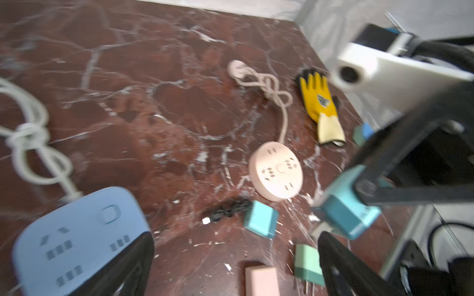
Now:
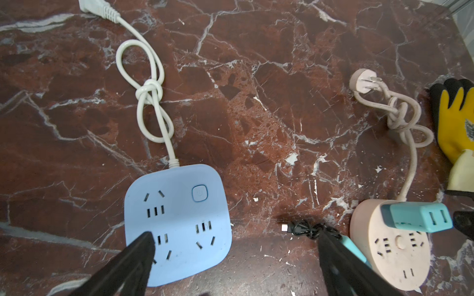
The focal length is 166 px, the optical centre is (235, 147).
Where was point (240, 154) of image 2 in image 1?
[152, 167]
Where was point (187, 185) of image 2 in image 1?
[93, 212]
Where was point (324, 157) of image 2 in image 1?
[229, 147]
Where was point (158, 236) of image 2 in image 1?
[68, 272]
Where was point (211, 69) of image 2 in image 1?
[105, 99]
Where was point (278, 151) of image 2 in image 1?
[188, 154]
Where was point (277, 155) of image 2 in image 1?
[188, 158]
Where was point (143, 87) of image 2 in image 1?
[16, 133]
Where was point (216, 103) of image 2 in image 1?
[117, 128]
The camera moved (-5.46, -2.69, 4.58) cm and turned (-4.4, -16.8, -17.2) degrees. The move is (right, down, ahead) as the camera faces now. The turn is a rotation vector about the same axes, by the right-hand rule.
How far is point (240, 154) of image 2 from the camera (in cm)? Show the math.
In image 1: (152, 167)
Lens distortion: small
Without the rotation = (152, 167) rotated by (4.4, 16.8, 17.2) degrees = (206, 137)
Parallax in x = 206 - 240 = -34 px
Pixels from centre = 206 - 235 = -29 px
Depth = (focal length · move right - pixels from centre · move ahead) / parallax = (166 · (-5.46) - (-29) · 4.58) / (-34) = (-906.36 - (-132.82)) / (-34) = -773.54 / (-34) = 22.8 cm
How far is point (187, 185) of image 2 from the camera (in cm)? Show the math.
In image 1: (93, 212)
Lens distortion: small
Without the rotation = (93, 212) rotated by (4.4, 16.8, 17.2) degrees = (155, 158)
Parallax in x = 155 - 187 = -32 px
Pixels from centre = 155 - 235 = -80 px
Depth = (focal length · move right - pixels from centre · move ahead) / parallax = (166 · (-5.46) - (-80) · 4.58) / (-32) = (-906.36 - (-366.4)) / (-32) = -539.96 / (-32) = 16.9 cm
